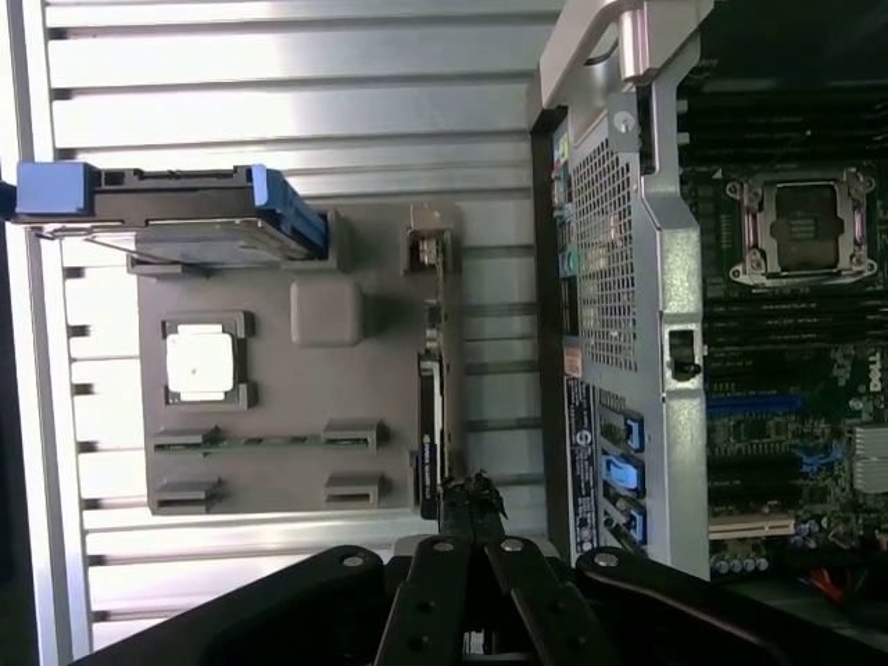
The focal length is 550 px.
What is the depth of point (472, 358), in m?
0.380
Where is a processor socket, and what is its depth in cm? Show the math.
Location: (806, 215)
Edges: (742, 230), (866, 226)
Size in the image = √((866 − 742)² + (230 − 226)²) = 124 px
Actual size ≈ 8.5 cm
Depth = focal length × actual size ÷ size in the image = 550 × 8.5 ÷ 124 = 37.7 cm
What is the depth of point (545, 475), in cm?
37.0
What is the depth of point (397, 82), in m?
0.371
